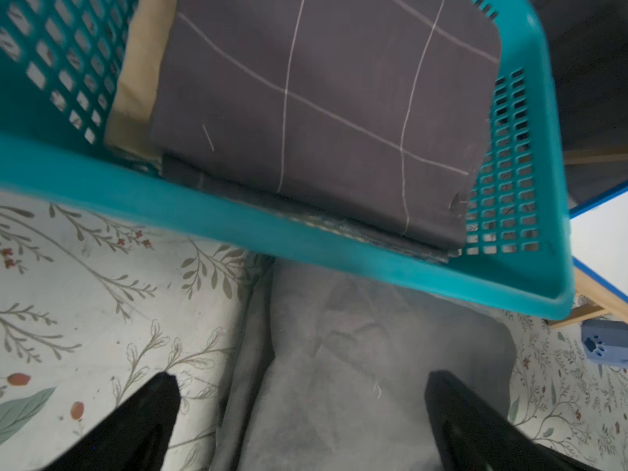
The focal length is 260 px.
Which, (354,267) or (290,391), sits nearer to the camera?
(354,267)

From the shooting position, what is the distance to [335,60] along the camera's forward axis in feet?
0.548

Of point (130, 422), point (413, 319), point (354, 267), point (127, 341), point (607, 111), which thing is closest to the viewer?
point (130, 422)

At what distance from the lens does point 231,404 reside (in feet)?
0.506

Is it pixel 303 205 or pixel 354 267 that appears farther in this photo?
pixel 303 205

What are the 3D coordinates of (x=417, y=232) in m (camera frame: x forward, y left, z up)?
(0.199, -0.075, 0.002)

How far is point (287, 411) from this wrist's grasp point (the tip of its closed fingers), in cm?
8.3

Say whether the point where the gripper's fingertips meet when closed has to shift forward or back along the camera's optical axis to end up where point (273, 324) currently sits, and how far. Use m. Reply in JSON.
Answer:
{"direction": "forward", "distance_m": 0.070}

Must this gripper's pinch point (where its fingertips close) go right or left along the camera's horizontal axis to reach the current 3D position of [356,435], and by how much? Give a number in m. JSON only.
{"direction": "right", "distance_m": 0.034}

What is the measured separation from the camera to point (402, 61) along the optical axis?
0.625 ft

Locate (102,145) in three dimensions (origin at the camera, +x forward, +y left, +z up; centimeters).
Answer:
(13.5, 11.4, 4.6)

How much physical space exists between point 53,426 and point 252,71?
0.664ft

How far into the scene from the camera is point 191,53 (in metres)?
0.123

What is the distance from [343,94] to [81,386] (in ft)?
0.724

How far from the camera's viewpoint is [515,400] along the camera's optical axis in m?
0.322

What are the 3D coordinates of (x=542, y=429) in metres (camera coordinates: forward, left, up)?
(0.338, -0.277, -0.222)

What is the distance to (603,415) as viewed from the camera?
420 mm

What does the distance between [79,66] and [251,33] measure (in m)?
0.085

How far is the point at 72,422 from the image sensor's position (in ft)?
0.431

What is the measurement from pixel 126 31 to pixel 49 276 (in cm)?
13.5

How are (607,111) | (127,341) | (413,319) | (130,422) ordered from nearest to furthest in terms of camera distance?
(130,422) → (127,341) → (413,319) → (607,111)

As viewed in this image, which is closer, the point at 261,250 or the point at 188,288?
the point at 261,250

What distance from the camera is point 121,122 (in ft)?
0.414

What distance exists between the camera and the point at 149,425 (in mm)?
77

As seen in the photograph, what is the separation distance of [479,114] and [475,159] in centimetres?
3.4

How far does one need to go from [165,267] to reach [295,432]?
12.6 cm

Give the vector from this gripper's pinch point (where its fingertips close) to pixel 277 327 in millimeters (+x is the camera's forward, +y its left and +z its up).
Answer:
(69, 18, -4)
